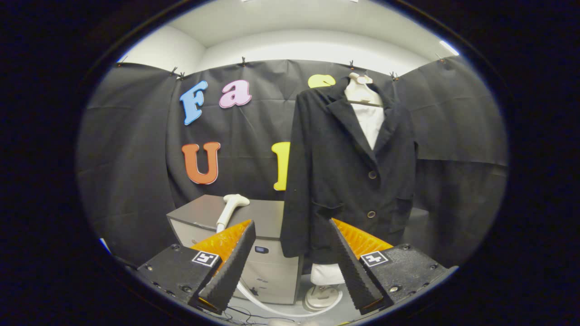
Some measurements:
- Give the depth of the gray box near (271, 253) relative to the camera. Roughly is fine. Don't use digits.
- Three hundred sixty millimetres
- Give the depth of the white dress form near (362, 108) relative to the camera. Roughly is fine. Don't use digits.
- Three hundred sixty-nine millimetres
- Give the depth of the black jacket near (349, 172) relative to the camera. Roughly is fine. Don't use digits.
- Three hundred forty-four millimetres
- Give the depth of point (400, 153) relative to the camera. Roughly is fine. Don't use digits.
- Three hundred fifty-one millimetres
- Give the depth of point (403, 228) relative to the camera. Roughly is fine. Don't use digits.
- Three hundred thirty-four millimetres
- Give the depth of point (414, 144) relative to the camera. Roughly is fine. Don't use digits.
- Three hundred sixty-four millimetres
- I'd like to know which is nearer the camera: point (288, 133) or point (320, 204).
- Point (320, 204)
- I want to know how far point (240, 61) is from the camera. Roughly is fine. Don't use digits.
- Seven hundred sixteen millimetres
